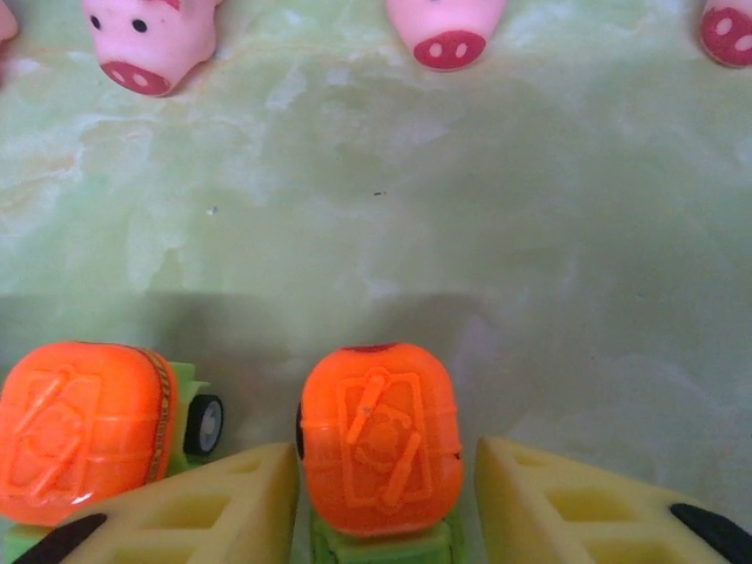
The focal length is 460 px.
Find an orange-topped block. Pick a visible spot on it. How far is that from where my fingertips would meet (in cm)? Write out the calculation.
Where the fingertips would meet: at (387, 462), depth ≈ 9.3 cm
Orange-topped block: at (382, 463), depth ≈ 7.2 cm
Ahead = object depth − fingertip depth = 7.2 − 9.3 = -2.1 cm
Right of the fingertips ≈ -0.1 cm
Down from the fingertips ≈ -0.8 cm
Straight-line distance = √(ahead² + right² + down²) = √((-2.1)² + (-0.1)² + (-0.8)²) = 2.2 cm
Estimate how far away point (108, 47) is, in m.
0.111
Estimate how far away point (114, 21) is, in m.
0.107
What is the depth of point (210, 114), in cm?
12.5
